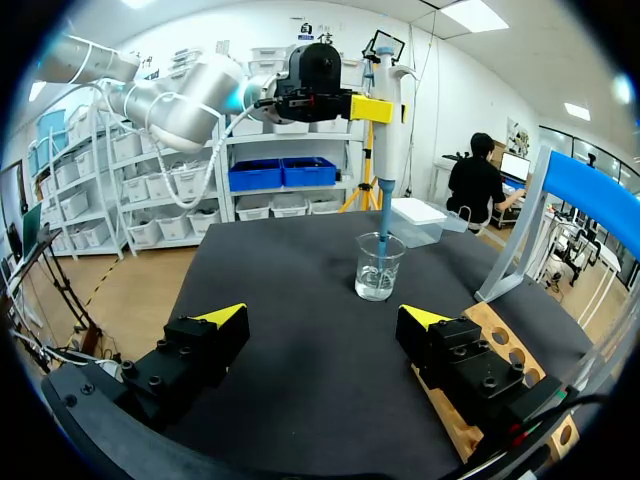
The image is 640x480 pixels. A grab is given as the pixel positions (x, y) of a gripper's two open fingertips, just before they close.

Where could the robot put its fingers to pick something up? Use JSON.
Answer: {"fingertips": [[370, 218], [397, 223]]}

